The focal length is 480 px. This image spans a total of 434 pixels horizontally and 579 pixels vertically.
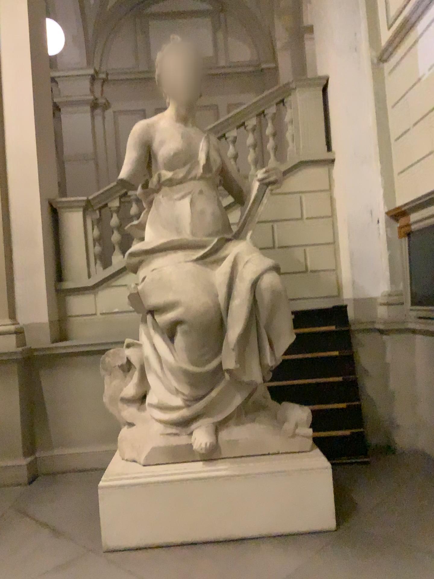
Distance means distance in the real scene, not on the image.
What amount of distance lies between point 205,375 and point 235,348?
0.29 metres

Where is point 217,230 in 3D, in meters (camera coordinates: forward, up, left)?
(3.70, 0.40, -0.01)

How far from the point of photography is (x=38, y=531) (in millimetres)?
3578

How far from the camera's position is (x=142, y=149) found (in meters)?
3.70

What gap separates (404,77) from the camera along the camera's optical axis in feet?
14.6

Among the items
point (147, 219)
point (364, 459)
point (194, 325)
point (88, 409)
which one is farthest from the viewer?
point (88, 409)

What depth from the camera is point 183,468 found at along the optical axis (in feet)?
10.9

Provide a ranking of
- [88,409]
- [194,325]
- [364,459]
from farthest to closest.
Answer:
1. [88,409]
2. [364,459]
3. [194,325]

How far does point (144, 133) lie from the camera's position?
12.2 ft

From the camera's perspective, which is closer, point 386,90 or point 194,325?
point 194,325

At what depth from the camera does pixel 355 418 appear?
4.75 metres

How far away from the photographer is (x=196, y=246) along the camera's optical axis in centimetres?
352

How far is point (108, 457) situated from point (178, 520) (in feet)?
5.89

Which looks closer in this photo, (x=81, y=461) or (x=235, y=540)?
(x=235, y=540)

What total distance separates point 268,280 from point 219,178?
4.15 feet

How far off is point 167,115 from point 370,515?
3.37 m

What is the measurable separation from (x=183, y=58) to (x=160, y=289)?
1.80 metres

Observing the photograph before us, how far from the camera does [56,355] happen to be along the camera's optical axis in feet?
16.1

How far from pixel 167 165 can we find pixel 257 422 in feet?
6.71

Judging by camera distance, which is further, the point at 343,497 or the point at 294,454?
the point at 343,497

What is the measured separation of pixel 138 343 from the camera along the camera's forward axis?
3725 millimetres

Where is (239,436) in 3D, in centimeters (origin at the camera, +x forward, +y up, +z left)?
(344, -109, -17)

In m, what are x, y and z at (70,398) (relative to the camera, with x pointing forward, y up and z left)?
(4.94, -1.18, 1.50)
